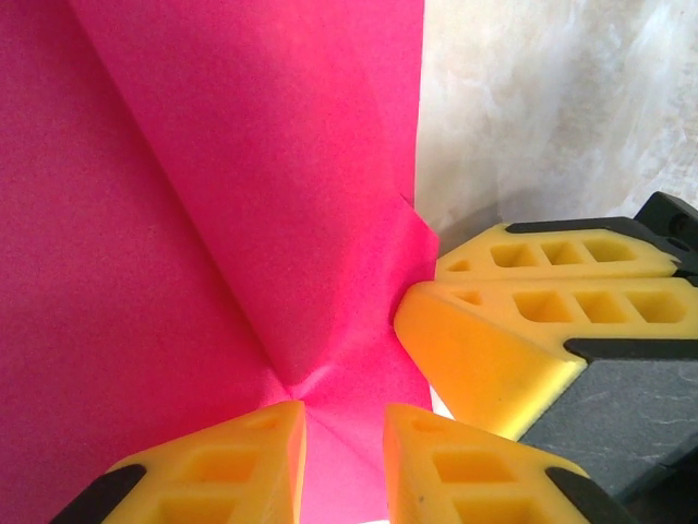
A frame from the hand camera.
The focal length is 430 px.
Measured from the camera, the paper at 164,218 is 6.7 centimetres away.
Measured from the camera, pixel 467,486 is 5.9 centimetres away.
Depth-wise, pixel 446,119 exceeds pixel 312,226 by 2.0 centimetres.
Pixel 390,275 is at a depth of 9.4 centimetres.
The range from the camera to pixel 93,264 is 6.3 centimetres.
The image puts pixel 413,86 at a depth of 9.0 centimetres.
